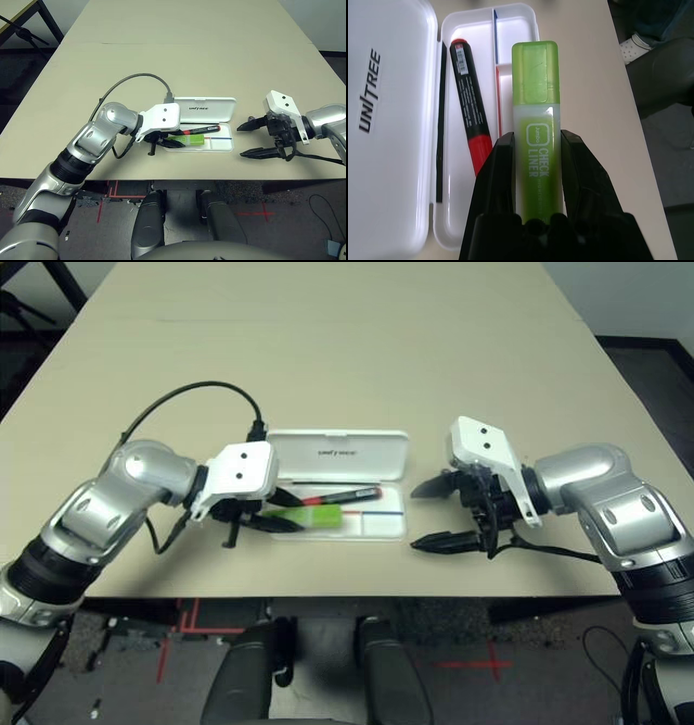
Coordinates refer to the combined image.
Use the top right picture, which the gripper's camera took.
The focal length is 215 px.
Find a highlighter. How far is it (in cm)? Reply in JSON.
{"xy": [535, 117], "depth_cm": 10.6}
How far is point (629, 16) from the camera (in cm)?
105.1
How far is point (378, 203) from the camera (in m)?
0.122
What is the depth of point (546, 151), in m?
0.106
